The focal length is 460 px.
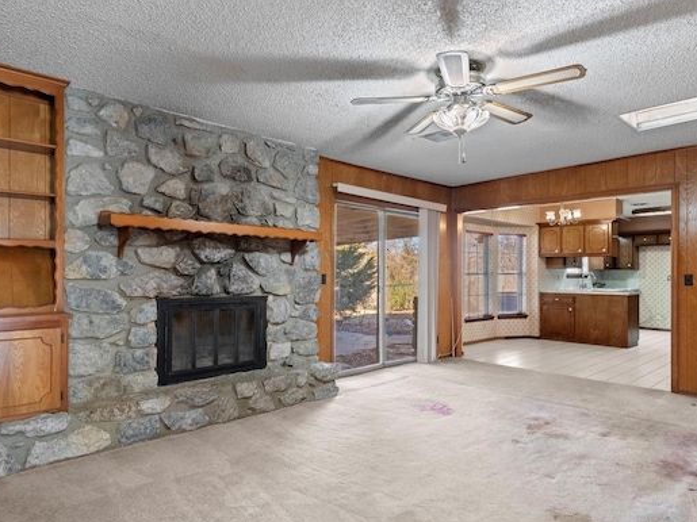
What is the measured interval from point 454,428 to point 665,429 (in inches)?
61.6

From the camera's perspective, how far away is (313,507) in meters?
2.21

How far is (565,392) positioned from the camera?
4.58m

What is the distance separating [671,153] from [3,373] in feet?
19.0

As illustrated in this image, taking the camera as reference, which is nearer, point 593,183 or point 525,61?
point 525,61

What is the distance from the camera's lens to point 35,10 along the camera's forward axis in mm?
2133

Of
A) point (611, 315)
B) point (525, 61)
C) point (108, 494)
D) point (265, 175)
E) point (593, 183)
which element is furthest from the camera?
point (611, 315)

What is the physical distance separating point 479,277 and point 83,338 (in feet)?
21.9

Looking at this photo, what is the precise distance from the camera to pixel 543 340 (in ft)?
27.8

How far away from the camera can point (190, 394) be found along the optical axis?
3344 millimetres

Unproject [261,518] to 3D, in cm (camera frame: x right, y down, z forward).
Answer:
(-41, 121, 210)

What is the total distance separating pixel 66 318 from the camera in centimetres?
284

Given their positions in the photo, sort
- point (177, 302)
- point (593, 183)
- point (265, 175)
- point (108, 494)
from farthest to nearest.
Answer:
point (593, 183) → point (265, 175) → point (177, 302) → point (108, 494)

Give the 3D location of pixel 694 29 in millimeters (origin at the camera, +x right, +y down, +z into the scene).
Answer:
(1705, -1142, 2408)

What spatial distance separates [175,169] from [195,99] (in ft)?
1.84

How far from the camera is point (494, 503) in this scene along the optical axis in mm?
2300

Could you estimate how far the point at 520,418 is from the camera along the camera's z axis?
372 cm

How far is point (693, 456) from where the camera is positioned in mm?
2979

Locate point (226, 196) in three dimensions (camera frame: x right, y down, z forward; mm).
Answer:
(-1007, -526, 3775)

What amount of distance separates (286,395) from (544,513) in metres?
2.31

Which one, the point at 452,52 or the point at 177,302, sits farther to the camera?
the point at 177,302

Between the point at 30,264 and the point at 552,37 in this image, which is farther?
the point at 30,264

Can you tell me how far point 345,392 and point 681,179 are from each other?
12.5ft
